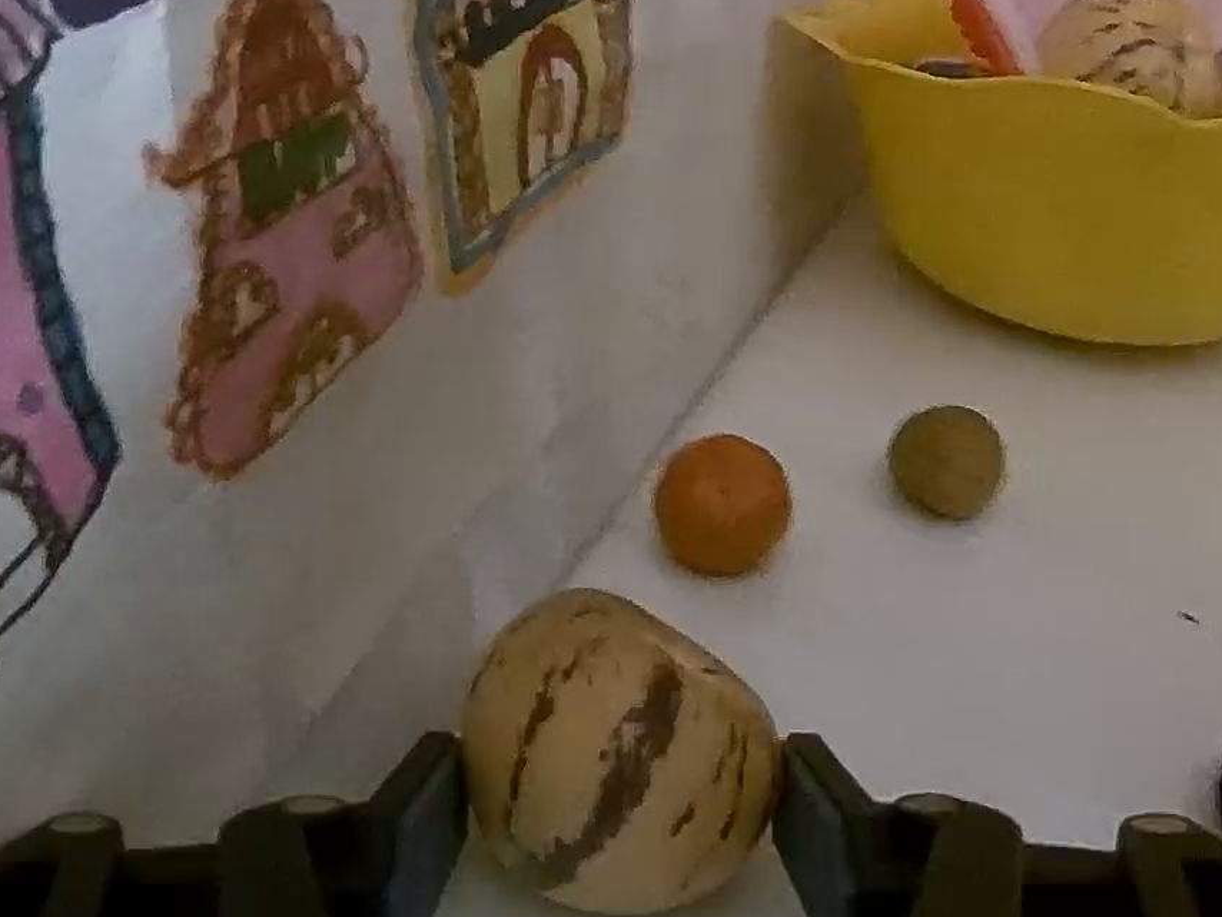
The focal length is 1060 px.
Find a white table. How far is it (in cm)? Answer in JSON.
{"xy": [1112, 600], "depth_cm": 22.0}
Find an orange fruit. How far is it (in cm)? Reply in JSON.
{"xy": [721, 502], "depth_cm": 22.0}
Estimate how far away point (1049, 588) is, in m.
0.224
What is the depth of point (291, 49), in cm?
10.5
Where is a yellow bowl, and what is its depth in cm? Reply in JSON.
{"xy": [1098, 213], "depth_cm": 26.1}
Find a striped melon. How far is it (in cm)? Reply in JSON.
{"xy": [618, 750], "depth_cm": 13.0}
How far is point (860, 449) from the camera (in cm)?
27.2
